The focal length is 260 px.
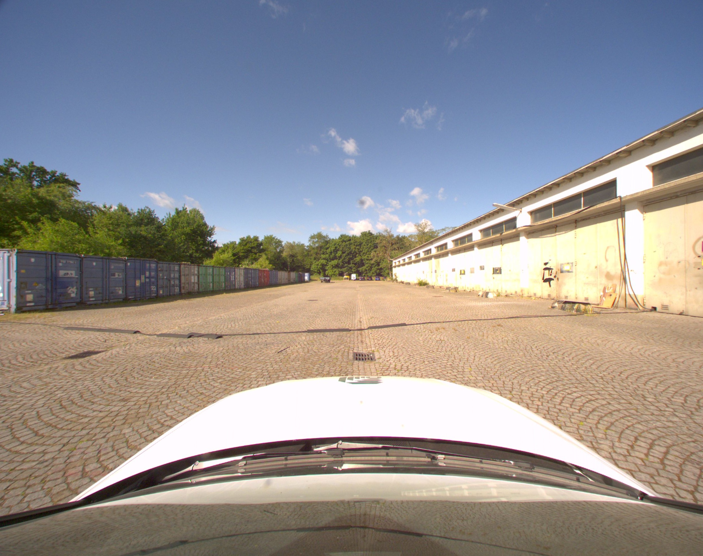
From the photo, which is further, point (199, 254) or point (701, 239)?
point (199, 254)

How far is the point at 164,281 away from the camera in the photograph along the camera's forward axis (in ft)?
62.0

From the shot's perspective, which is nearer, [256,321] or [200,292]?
[256,321]

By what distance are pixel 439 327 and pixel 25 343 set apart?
33.5 feet

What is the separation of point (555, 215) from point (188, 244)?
194 ft

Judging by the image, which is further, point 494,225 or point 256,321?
point 494,225

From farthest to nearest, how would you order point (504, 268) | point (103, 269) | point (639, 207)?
1. point (504, 268)
2. point (103, 269)
3. point (639, 207)

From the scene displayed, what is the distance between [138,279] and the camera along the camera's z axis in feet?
54.5

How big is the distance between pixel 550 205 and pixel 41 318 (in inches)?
874

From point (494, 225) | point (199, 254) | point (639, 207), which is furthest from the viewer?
point (199, 254)

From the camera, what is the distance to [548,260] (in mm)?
13404

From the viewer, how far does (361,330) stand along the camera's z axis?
7679mm

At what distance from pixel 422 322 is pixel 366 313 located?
302 cm

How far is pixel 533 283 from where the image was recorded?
14591 mm

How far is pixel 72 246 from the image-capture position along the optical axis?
19388mm

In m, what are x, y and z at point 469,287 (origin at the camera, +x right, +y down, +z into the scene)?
(9.83, 0.91, 22.90)

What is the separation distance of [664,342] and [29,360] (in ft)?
40.2

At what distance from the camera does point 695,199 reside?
7581mm

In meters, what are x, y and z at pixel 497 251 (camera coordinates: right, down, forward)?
(9.79, -1.68, 18.26)

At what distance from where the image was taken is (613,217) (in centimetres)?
998

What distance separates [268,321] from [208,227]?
5640 centimetres

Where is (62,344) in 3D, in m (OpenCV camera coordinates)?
(-6.96, 1.58, 6.23)

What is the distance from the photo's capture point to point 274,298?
765 inches
